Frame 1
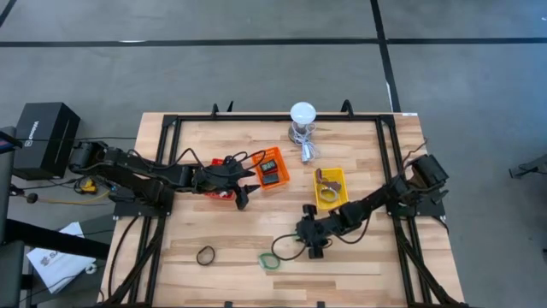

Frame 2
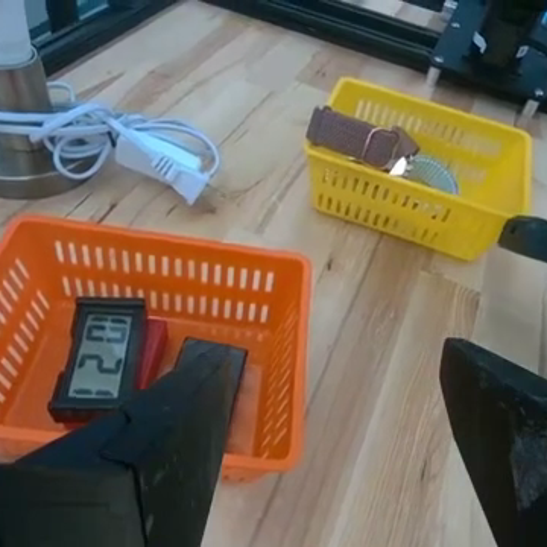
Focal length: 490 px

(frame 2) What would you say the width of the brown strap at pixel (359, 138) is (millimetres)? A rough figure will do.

approximately 24 millimeters

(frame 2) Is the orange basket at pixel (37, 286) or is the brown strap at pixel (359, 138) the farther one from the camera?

the brown strap

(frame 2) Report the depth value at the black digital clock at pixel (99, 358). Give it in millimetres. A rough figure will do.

approximately 233 millimeters

